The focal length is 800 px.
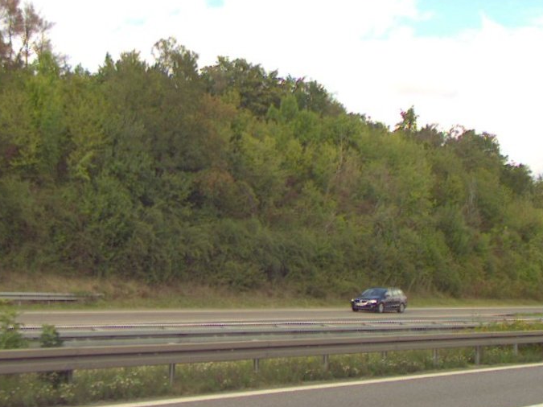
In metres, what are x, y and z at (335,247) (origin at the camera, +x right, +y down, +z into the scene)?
(4.67, 3.25, 61.70)

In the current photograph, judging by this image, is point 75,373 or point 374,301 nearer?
point 75,373

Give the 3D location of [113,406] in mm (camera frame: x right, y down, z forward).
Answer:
(-2069, 2563, 10167)

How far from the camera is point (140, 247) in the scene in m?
43.1

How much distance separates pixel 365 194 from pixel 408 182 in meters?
5.27

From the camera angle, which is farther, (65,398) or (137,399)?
(137,399)

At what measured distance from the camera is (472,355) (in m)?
20.1

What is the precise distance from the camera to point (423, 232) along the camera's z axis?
81300 mm

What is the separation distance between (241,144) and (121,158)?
72.8 feet

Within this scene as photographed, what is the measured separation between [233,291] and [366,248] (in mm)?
18960

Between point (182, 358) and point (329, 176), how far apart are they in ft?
210

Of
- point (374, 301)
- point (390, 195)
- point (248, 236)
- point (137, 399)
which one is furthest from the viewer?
point (390, 195)

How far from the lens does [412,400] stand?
1172 cm

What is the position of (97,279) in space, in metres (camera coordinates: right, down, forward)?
(-9.17, 3.79, 41.39)

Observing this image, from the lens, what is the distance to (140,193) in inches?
1805

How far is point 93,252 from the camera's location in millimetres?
41386

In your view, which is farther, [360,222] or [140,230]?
[360,222]

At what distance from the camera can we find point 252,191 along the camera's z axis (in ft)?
198

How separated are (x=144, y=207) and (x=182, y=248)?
3.20 meters

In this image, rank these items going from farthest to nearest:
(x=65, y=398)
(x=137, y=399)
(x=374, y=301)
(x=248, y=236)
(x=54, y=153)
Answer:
(x=248, y=236)
(x=374, y=301)
(x=54, y=153)
(x=137, y=399)
(x=65, y=398)

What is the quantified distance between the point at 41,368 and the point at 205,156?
42.9 meters

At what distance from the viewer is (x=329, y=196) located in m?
73.0

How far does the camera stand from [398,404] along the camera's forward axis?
447 inches
